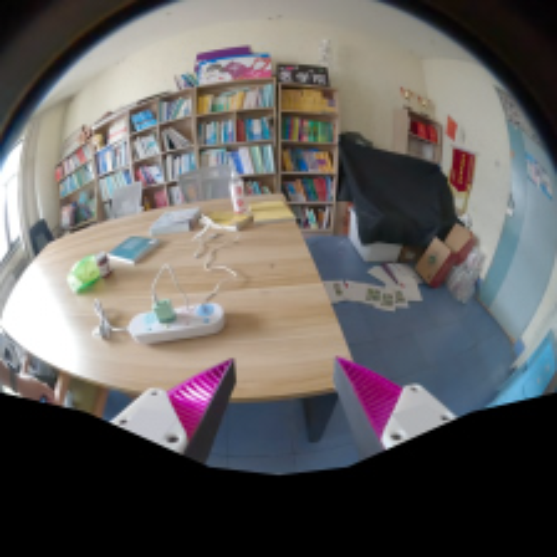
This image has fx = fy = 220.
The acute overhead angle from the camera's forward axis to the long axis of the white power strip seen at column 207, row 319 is 73°.
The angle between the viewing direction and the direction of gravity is 53°.
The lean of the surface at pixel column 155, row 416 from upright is 56°.
